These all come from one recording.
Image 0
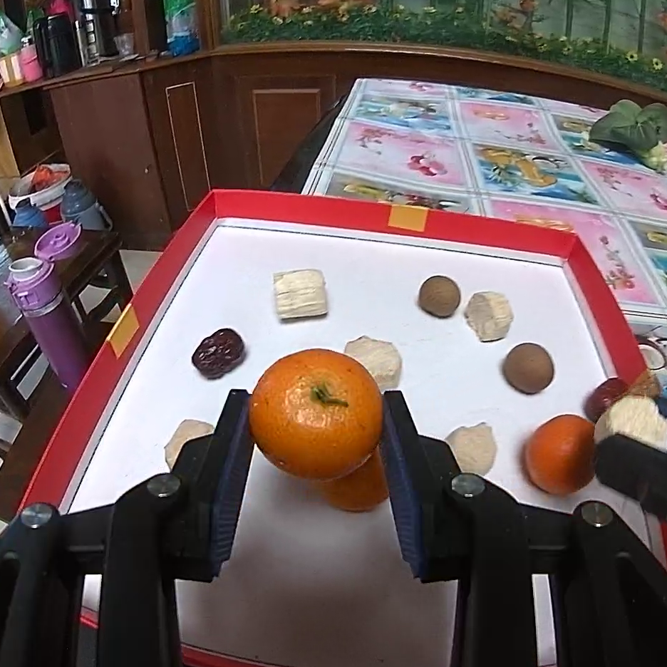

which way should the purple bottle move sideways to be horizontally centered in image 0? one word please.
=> Right.
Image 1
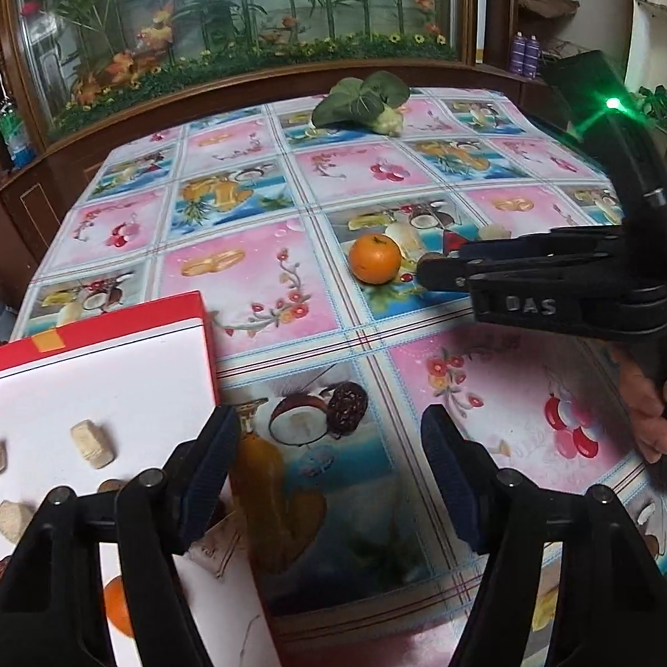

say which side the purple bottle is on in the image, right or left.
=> Right.
